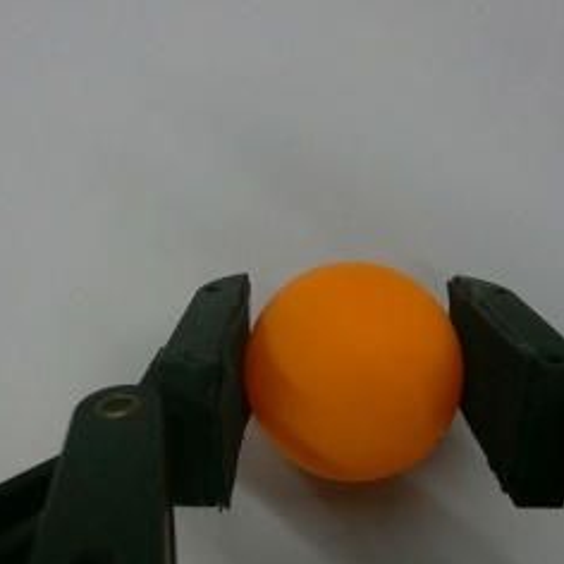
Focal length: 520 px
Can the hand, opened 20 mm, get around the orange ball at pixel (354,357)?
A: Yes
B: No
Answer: B
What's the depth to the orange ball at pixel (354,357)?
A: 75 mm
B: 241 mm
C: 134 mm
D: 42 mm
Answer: A
